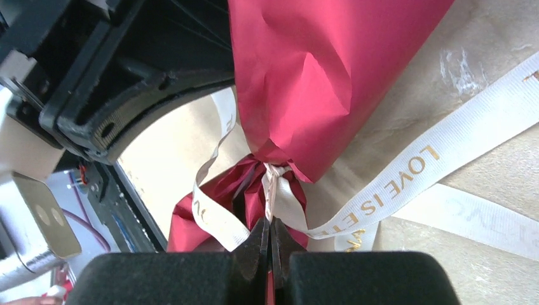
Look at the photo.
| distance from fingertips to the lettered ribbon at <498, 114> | 12.3cm |
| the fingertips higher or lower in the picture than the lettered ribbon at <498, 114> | lower |
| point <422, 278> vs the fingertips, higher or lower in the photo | lower |
